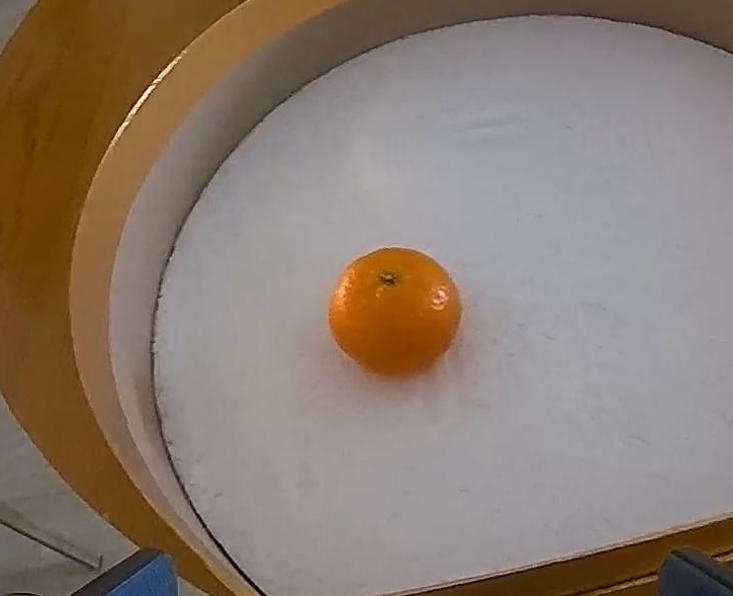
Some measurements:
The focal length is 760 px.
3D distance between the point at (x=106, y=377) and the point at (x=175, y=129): 14 centimetres
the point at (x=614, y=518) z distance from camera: 24 centimetres
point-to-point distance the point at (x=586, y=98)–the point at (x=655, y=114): 4 centimetres
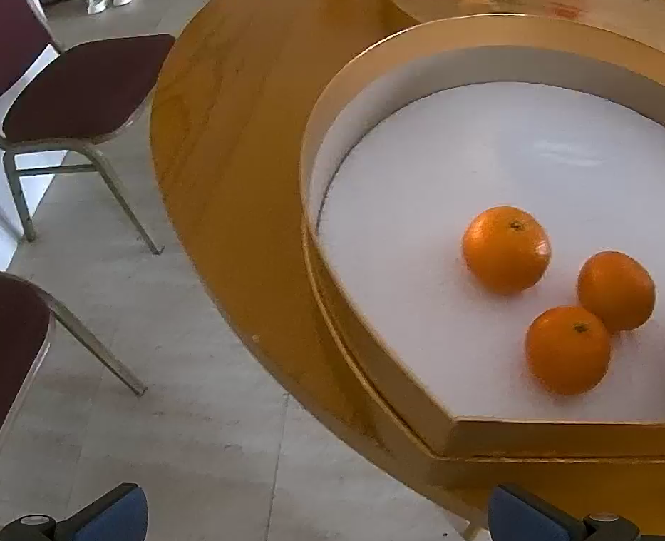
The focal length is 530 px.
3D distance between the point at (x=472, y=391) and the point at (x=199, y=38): 47 centimetres
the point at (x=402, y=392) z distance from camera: 21 centimetres
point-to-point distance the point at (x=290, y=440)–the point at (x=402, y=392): 89 centimetres
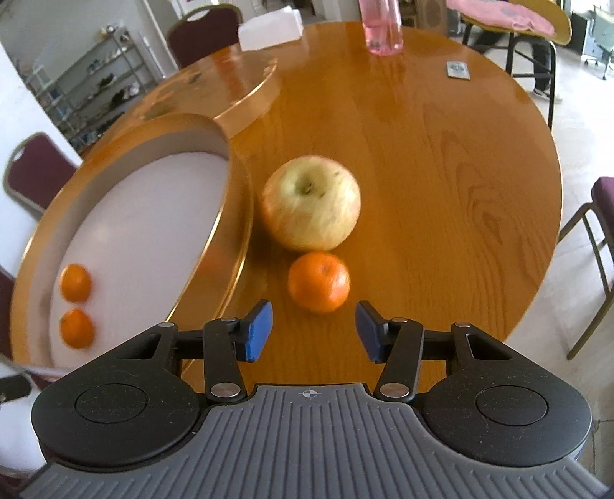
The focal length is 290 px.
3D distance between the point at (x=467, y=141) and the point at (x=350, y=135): 15 centimetres
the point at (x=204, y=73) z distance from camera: 49 centimetres
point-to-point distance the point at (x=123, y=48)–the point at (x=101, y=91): 58 centimetres
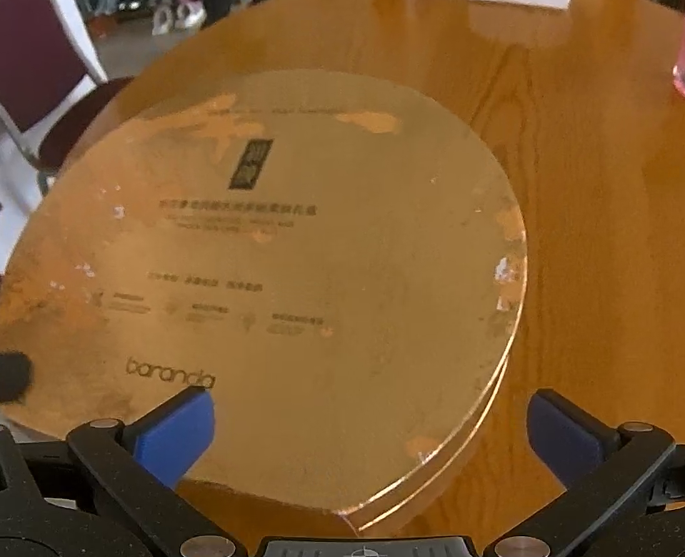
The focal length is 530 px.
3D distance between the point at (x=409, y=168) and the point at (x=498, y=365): 15 centimetres
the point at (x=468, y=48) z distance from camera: 64 centimetres
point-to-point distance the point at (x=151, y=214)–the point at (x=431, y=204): 19 centimetres
